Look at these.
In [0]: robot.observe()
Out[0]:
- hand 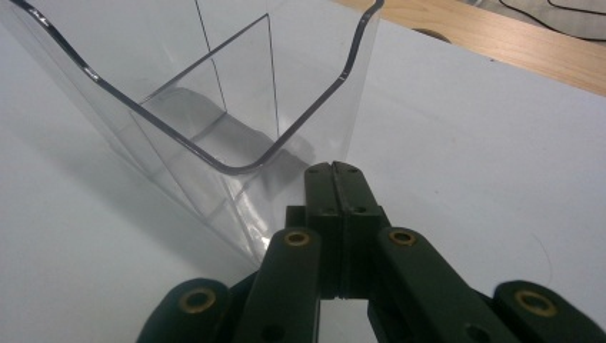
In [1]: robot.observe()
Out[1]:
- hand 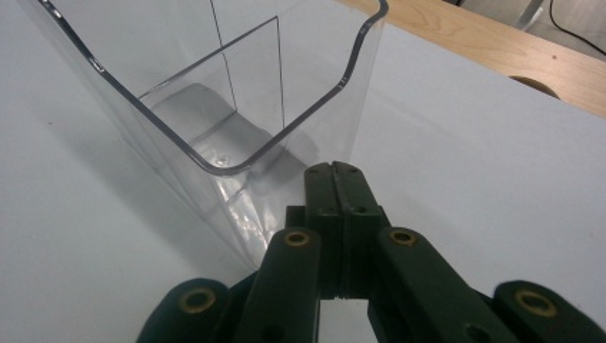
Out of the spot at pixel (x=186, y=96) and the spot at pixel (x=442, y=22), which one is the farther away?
The spot at pixel (x=442, y=22)

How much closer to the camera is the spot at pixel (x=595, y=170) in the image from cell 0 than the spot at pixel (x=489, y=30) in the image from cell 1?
104 mm

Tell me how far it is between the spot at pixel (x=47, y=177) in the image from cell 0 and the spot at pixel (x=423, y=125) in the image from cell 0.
216 mm

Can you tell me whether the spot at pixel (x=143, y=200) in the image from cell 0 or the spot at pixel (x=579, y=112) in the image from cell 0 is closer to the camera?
The spot at pixel (x=143, y=200) in the image from cell 0

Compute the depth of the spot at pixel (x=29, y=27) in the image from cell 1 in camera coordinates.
241 mm

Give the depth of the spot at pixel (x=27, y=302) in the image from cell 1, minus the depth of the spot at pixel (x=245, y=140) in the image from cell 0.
-52 mm

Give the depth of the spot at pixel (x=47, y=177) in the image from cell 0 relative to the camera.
167 mm

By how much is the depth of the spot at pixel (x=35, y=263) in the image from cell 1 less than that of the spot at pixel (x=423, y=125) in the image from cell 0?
47 mm

